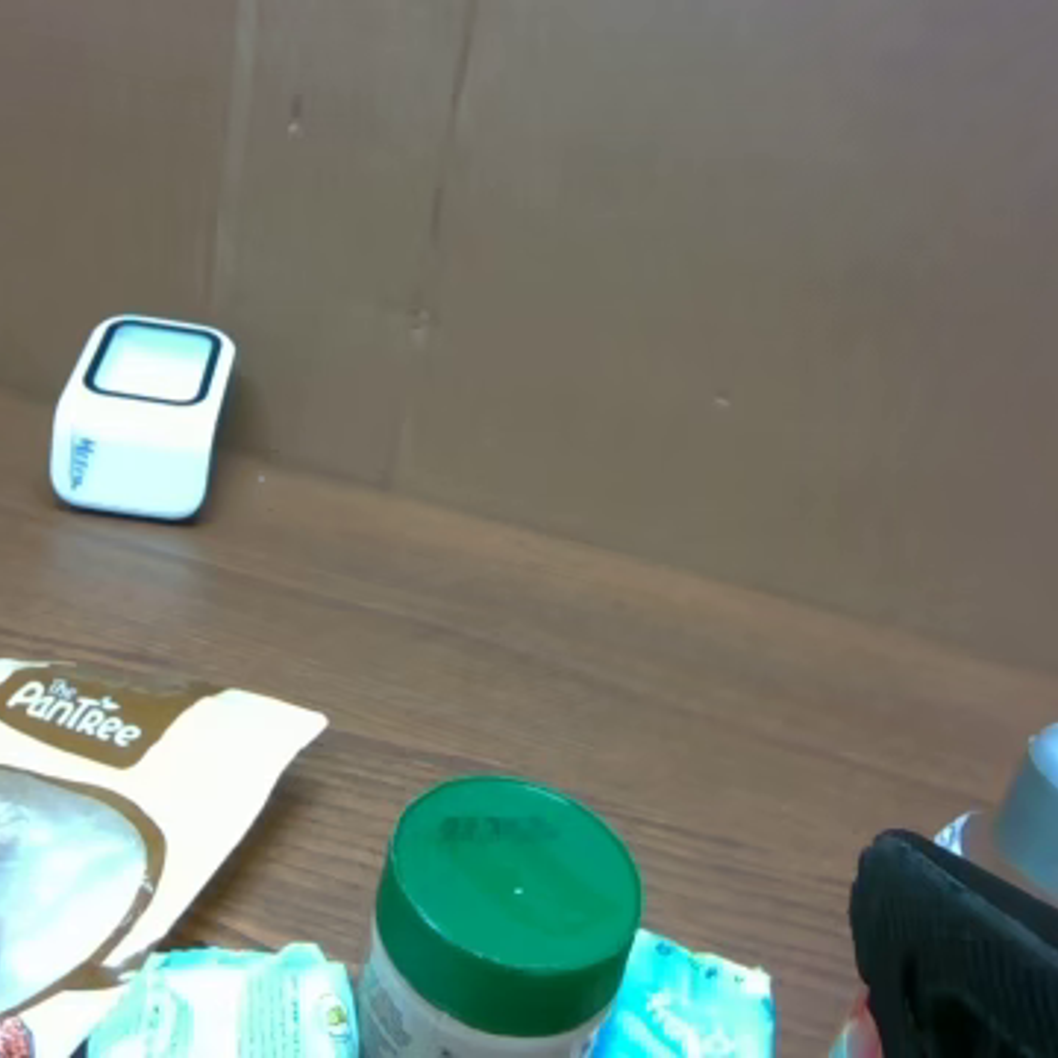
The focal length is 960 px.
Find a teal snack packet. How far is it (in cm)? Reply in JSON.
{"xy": [695, 1012], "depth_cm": 27.6}
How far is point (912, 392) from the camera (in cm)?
53.9
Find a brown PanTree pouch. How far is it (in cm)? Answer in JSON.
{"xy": [63, 783], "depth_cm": 31.0}
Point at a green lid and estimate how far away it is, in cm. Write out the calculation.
Pixel: (506, 921)
Edge pixels: (385, 869), (629, 946)
Apparent size = sqrt((629 - 385)^2 + (946 - 869)^2) = 256 px
True size: about 6.0 cm
Depth = focal length * true size / apparent size = 960 * 6.0 / 256 = 22.5 cm
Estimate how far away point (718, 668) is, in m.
0.509
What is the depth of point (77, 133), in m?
0.632
